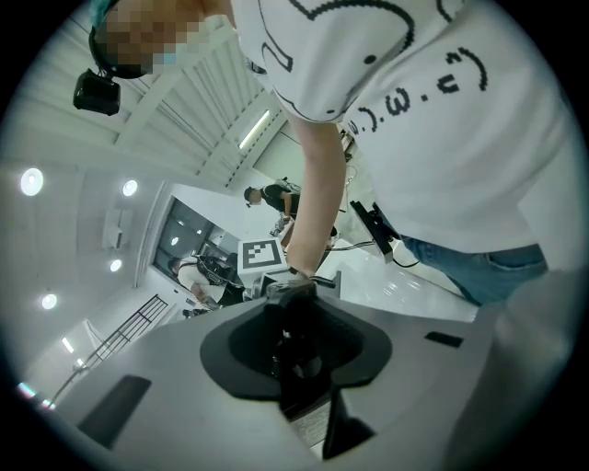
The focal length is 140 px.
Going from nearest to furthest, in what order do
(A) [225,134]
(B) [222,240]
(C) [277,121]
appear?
(A) [225,134], (C) [277,121], (B) [222,240]

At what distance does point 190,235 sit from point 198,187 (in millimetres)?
3135

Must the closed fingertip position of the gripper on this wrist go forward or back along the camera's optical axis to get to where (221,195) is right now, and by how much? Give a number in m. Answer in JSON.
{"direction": "forward", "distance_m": 4.126}

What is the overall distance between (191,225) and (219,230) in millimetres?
1123

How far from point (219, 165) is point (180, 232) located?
11.056 ft

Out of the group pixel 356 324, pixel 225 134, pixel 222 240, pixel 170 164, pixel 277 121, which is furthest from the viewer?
pixel 222 240

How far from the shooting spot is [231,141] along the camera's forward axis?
9.026ft

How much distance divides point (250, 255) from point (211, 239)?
5.504 metres

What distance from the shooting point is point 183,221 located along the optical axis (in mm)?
4436

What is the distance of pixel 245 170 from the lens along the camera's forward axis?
4230 mm

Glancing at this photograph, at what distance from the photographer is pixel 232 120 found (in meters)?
2.276

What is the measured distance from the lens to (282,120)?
13.166ft

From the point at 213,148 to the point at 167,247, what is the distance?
15.409 ft

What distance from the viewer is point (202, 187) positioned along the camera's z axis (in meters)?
2.574

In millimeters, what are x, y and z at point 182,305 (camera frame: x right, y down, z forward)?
(-4474, 3082, 4356)

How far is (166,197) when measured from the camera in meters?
3.784

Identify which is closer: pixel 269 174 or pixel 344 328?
pixel 344 328

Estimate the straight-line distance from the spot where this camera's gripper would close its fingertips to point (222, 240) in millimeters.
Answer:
5402

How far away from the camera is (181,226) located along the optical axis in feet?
14.624

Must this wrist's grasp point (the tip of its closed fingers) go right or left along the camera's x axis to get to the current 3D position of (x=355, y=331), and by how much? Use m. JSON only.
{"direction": "right", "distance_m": 0.025}

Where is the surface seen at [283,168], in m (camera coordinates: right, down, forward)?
(-0.291, -2.180, 4.607)

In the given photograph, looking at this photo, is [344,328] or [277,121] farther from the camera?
[277,121]

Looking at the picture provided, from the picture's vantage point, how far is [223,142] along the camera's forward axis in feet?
8.234

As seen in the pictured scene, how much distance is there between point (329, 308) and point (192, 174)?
3.074 metres

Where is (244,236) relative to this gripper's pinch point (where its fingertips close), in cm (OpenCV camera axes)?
(-164.3, 15.7, 446.3)

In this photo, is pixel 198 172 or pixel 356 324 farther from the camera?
pixel 198 172

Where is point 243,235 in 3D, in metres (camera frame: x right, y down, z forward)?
(-1.663, 0.147, 4.560)
